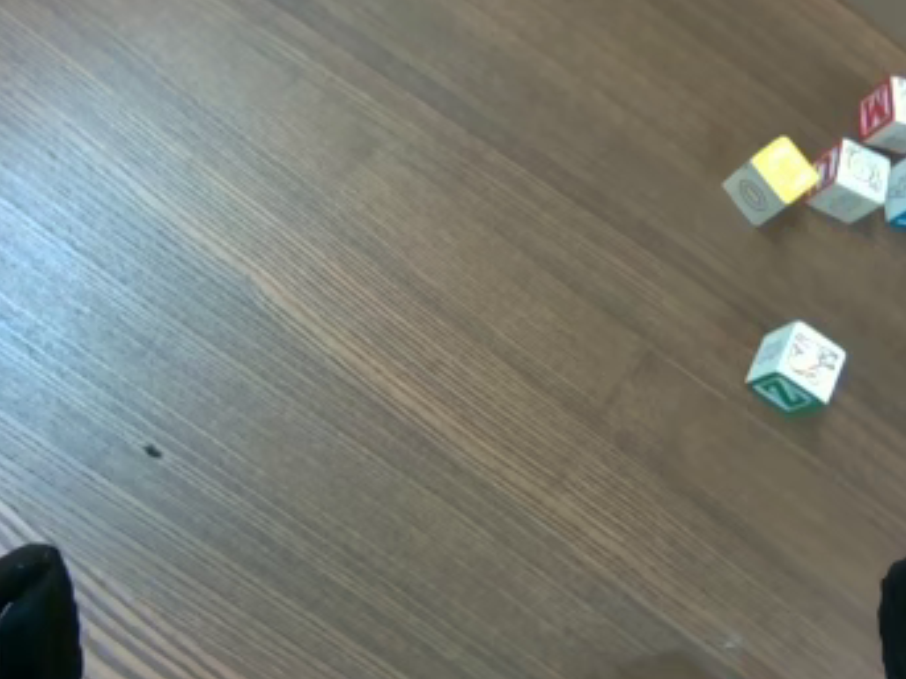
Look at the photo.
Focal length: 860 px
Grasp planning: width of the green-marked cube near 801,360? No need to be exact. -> It measures about 4 cm.
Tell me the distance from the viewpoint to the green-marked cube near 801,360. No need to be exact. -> Around 40 cm.
